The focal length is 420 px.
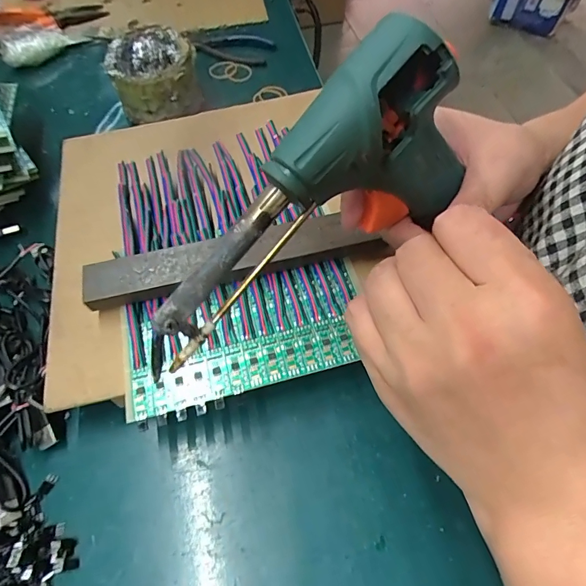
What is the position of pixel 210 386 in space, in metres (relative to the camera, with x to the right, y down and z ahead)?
(-0.051, 0.058, 0.259)

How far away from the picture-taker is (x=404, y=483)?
0.854 ft

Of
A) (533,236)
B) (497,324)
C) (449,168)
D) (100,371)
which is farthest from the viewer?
(100,371)

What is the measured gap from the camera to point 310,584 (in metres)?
0.236

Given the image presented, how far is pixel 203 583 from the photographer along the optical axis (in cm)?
23.9

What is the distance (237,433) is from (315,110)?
206 millimetres

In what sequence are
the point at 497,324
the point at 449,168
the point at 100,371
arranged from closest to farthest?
1. the point at 497,324
2. the point at 449,168
3. the point at 100,371

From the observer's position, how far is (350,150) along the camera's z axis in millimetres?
173

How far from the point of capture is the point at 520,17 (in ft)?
6.828

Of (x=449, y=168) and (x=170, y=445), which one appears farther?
(x=170, y=445)

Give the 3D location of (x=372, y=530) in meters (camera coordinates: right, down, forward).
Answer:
(0.047, 0.141, 0.247)

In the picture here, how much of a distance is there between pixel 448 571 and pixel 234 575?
122 mm

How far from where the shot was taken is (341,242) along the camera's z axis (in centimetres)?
28.6

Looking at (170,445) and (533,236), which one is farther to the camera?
(170,445)

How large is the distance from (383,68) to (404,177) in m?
0.054

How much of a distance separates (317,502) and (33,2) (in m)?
0.659

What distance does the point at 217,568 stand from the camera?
0.794 feet

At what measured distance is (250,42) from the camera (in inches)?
19.81

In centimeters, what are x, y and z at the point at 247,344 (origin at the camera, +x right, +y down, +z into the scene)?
(-2.9, 3.4, 27.2)

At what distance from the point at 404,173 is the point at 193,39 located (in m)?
0.427

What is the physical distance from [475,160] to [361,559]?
23.2 cm

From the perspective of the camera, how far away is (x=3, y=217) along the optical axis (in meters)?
0.376

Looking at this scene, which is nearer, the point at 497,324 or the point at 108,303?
the point at 497,324
